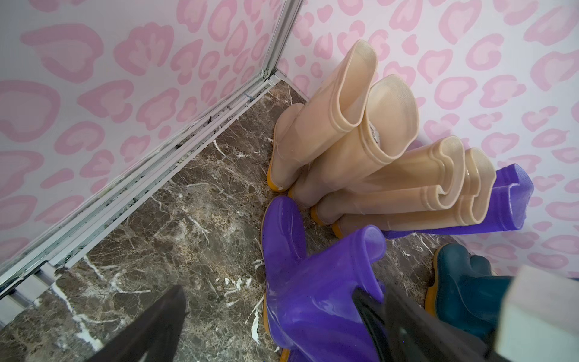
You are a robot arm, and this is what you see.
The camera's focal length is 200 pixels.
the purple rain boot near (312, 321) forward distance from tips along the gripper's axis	66 mm
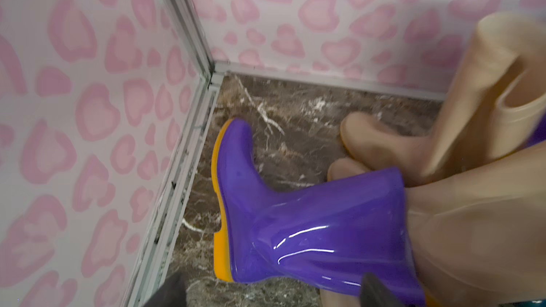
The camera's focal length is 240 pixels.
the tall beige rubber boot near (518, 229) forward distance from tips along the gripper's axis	118 mm
